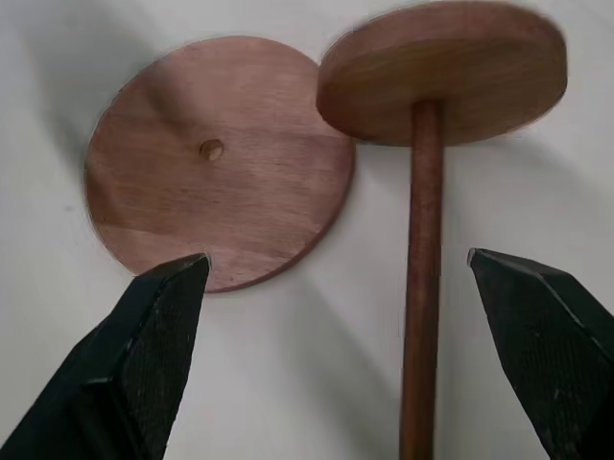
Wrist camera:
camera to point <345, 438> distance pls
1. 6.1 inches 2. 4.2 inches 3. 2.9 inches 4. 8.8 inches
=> 1
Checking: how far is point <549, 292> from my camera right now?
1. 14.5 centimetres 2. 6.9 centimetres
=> 2
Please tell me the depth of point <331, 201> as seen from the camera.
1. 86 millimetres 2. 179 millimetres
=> 2
